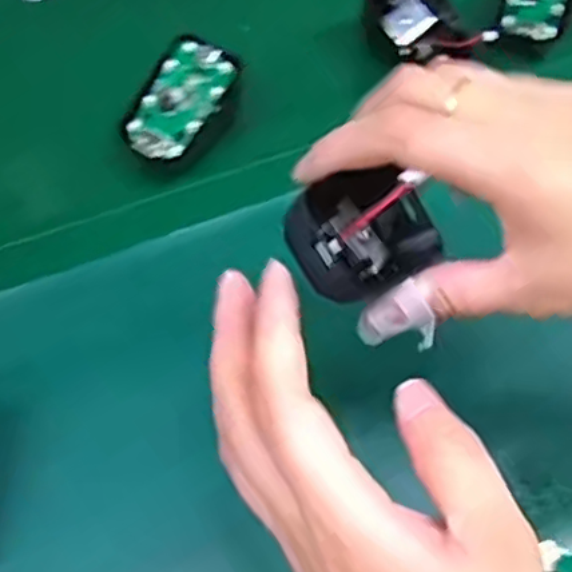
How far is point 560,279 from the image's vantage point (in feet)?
0.769

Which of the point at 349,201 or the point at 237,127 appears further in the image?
the point at 237,127

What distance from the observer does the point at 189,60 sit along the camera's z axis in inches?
16.21

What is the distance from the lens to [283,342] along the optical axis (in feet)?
0.688

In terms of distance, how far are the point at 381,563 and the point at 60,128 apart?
0.412 metres

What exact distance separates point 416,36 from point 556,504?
275 millimetres

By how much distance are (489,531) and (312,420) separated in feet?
0.176

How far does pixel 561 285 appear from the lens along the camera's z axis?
0.235 meters

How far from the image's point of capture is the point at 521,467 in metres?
0.327

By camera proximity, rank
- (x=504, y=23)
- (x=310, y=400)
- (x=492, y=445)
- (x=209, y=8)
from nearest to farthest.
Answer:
1. (x=310, y=400)
2. (x=492, y=445)
3. (x=504, y=23)
4. (x=209, y=8)

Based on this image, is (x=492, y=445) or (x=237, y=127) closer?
(x=492, y=445)

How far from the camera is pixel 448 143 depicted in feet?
0.778

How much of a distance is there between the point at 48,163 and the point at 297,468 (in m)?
0.371

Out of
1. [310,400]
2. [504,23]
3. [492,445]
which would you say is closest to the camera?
[310,400]

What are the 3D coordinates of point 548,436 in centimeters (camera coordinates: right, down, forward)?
(11.8, 6.8, 33.8)

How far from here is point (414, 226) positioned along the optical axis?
0.966ft

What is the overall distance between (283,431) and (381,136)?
0.328 feet

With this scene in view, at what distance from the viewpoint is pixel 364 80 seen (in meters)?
0.491

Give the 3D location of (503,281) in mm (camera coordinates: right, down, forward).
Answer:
(71, -1, 248)

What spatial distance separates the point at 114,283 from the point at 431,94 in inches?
8.05

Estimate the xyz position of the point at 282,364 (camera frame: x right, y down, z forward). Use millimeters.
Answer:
(-1, 21, 207)

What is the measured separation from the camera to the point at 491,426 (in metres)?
0.339

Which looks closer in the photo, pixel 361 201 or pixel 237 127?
pixel 361 201
